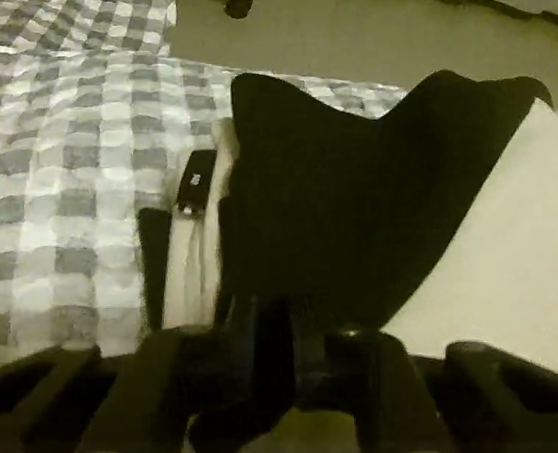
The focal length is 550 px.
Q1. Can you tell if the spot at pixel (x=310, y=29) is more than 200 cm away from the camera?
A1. No.

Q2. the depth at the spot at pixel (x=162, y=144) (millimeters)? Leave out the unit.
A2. 275

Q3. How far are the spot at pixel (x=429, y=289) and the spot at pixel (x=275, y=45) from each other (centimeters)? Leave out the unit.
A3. 119

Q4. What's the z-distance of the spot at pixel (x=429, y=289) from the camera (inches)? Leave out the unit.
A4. 7

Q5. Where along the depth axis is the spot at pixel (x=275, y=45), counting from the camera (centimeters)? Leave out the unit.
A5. 127

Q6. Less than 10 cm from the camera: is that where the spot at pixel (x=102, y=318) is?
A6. No.

